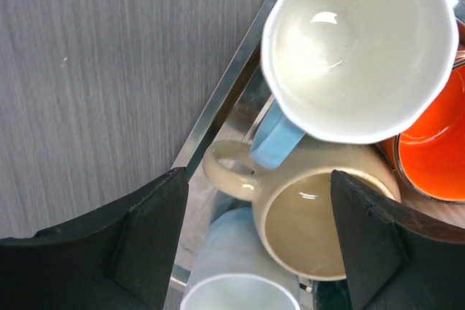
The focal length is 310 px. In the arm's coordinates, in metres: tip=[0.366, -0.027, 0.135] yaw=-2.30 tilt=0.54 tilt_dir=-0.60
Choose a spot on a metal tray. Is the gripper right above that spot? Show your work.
Metal tray: at (237, 105)
Where the gripper would land: (262, 159)
Gap right in the image ≈ -0.028 m
Gap up in the image ≈ 0.006 m
Image right, in the arm's axes = (cos(yaw), sin(yaw)) = (cos(-2.30), sin(-2.30)) = (-0.666, -0.746)
Image up, in the arm's axes = (-sin(yaw), cos(yaw)) = (0.746, -0.666)
Move = gap right × image right + gap up × image up = -0.028 × (-0.666, -0.746) + 0.006 × (0.746, -0.666) = (0.023, 0.017) m
New position = tip + move = (0.366, -0.027) + (0.023, 0.017) = (0.389, -0.010) m
Length of the move = √(0.023² + 0.017²) = 0.029 m
Lined up (within 0.02 m)? 0.029 ≥ 0.02, so no
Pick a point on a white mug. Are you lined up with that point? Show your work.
White mug: at (235, 269)
Where the gripper would land: (262, 159)
Gap right in the image ≈ -0.020 m
Gap up in the image ≈ -0.089 m
Image right, in the arm's axes = (cos(yaw), sin(yaw)) = (cos(-2.30), sin(-2.30)) = (-0.666, -0.746)
Image up, in the arm's axes = (-sin(yaw), cos(yaw)) = (0.746, -0.666)
Move = gap right × image right + gap up × image up = -0.020 × (-0.666, -0.746) + (-0.089) × (0.746, -0.666) = (-0.053, 0.074) m
New position = tip + move = (0.366, -0.027) + (-0.053, 0.074) = (0.313, 0.047) m
Length of the move = √((-0.053)² + 0.074²) = 0.091 m
Lined up (within 0.02 m)? 0.091 ≥ 0.02, so no
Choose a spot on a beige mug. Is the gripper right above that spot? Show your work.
Beige mug: at (303, 251)
Where the gripper would land: (262, 159)
Gap right in the image ≈ 0.027 m
Gap up in the image ≈ -0.078 m
Image right, in the arm's axes = (cos(yaw), sin(yaw)) = (cos(-2.30), sin(-2.30)) = (-0.666, -0.746)
Image up, in the arm's axes = (-sin(yaw), cos(yaw)) = (0.746, -0.666)
Move = gap right × image right + gap up × image up = 0.027 × (-0.666, -0.746) + (-0.078) × (0.746, -0.666) = (-0.076, 0.032) m
New position = tip + move = (0.366, -0.027) + (-0.076, 0.032) = (0.290, 0.005) m
Length of the move = √((-0.076)² + 0.032²) = 0.082 m
Lined up (within 0.02 m)? 0.082 ≥ 0.02, so no
